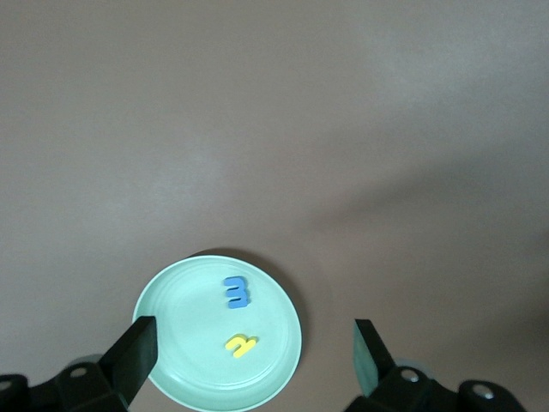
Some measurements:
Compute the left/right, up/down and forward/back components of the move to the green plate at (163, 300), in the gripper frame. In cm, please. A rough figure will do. Left 13 centimetres; down 7 centimetres; forward 23 centimetres.
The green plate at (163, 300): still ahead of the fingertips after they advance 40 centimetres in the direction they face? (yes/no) No.
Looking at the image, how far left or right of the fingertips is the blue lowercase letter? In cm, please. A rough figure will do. Left 4 centimetres.
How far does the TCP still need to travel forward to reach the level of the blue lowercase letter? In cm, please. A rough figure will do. 22 centimetres.
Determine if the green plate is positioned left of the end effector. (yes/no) Yes.
